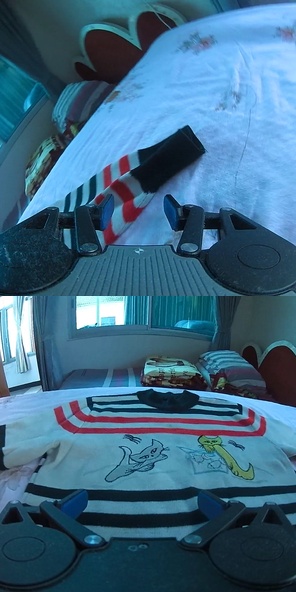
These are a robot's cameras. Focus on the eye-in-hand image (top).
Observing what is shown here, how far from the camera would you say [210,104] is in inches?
9.44

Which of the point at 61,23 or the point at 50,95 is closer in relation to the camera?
the point at 61,23

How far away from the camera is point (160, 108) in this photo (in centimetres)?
31.1

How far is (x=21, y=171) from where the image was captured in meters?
1.472

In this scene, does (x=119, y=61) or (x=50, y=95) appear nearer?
(x=119, y=61)

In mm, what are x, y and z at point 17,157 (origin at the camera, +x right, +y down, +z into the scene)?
(-1419, 87, 1437)

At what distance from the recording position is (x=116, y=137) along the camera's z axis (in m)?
0.339

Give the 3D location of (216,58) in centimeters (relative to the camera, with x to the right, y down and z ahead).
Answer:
(14.9, -19.4, 30.5)

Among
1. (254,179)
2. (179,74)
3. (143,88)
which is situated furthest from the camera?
(143,88)

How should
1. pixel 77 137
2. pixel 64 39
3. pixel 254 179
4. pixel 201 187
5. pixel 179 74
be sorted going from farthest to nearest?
pixel 64 39 → pixel 77 137 → pixel 179 74 → pixel 201 187 → pixel 254 179

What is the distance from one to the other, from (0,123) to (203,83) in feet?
7.930

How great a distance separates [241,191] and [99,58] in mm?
1557

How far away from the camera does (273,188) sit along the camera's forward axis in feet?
0.399

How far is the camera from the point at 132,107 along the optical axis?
38.6cm

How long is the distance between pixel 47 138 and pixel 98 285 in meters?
1.957

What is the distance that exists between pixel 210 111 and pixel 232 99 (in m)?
0.039

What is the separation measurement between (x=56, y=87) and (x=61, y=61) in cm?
31.9

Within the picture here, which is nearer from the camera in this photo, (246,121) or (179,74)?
(246,121)

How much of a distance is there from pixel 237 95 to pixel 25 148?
1.946 metres

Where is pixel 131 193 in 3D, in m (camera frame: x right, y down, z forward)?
(-0.020, 0.056, 0.201)

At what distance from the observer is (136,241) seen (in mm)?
175

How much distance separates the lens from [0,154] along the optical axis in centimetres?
133.5

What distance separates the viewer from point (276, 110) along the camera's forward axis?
0.162m
